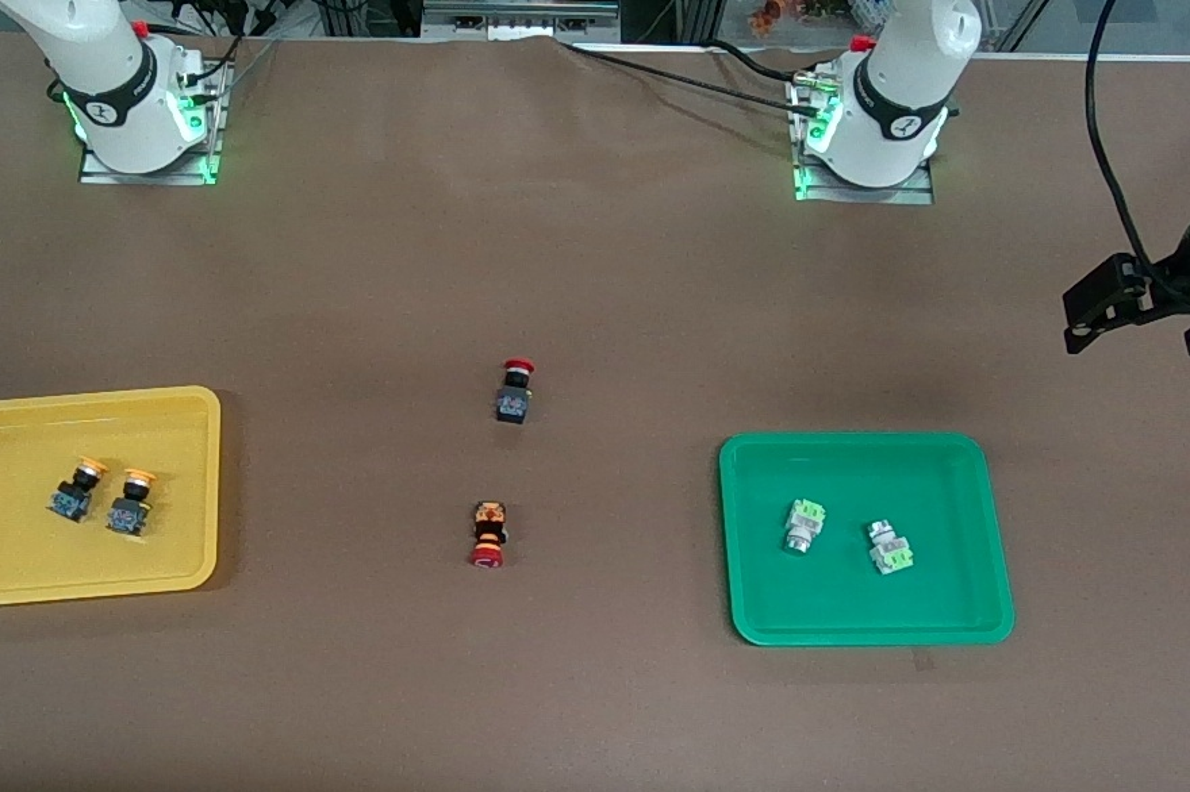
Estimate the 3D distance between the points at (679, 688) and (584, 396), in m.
0.385
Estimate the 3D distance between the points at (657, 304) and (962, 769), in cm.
67.3
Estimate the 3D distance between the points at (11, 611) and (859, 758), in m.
1.005
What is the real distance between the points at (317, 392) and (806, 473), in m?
0.634
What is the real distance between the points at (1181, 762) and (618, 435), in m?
0.739
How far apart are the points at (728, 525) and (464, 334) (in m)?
0.423
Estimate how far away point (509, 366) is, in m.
1.144
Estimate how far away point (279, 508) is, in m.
1.101
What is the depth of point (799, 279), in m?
1.203
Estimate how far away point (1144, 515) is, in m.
1.097
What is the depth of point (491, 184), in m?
1.239
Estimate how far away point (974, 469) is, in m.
1.094
